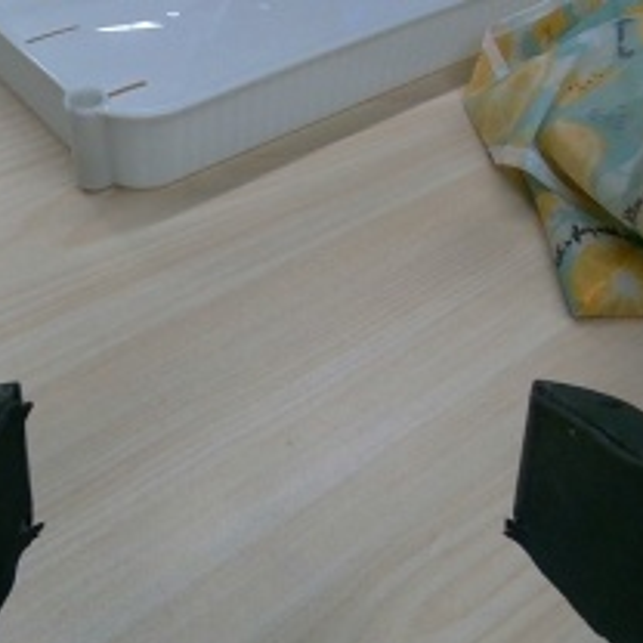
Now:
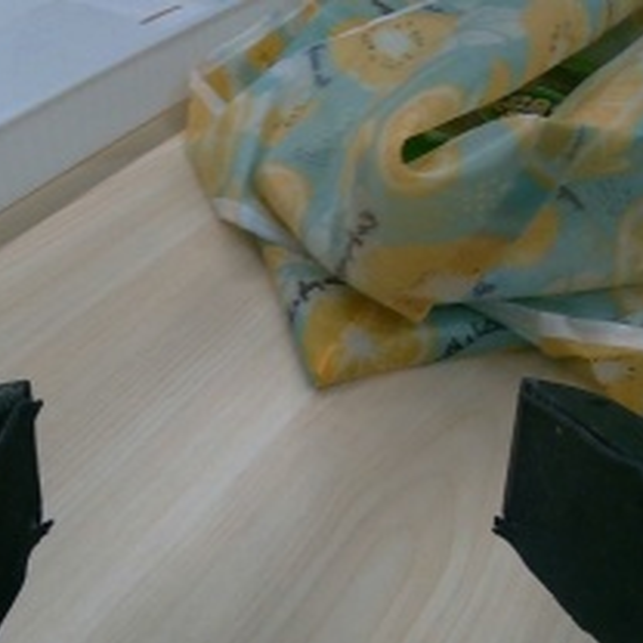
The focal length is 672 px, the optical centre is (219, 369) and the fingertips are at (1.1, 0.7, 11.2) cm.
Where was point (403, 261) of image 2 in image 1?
out of view
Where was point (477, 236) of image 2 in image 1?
out of view
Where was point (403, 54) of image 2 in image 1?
out of view
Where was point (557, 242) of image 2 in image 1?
out of view
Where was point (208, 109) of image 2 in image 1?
[492, 70]
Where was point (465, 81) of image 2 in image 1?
out of view
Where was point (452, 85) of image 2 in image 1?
out of view
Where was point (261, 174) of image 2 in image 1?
[550, 129]
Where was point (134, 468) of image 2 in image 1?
[414, 346]
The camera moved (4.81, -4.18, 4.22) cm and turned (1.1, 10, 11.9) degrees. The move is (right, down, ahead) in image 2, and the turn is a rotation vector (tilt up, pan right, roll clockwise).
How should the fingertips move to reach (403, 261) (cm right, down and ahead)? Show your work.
Match in image 1: out of view, so can't triangulate
Estimated depth ~ 21.2 cm
Right of the camera = (x - centre x) * depth / focal length = (403 - 219) * 21.2 / 672 = 5.8 cm
Down from the camera = (y - centre y) * depth / focal length = (261 - 369) * 21.2 / 672 = -3.4 cm
Offset = (right, down, depth) - fingertips = (5.8, -3.4, 21.2) - (1.1, 0.7, 11.2) = (4.7, -4.1, 10.0) cm
Would the fingertips close on that exact spot? no
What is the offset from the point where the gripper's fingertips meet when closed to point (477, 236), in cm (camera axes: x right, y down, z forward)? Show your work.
Match in image 1: out of view, so can't triangulate
Estimated depth ~ 20.5 cm
Right of the camera = (x - centre x) * depth / focal length = (477 - 219) * 20.5 / 672 = 7.9 cm
Down from the camera = (y - centre y) * depth / focal length = (236 - 369) * 20.5 / 672 = -4.1 cm
Offset = (right, down, depth) - fingertips = (7.9, -4.1, 20.5) - (1.1, 0.7, 11.2) = (6.8, -4.8, 9.3) cm
Would the fingertips close on that exact spot? no
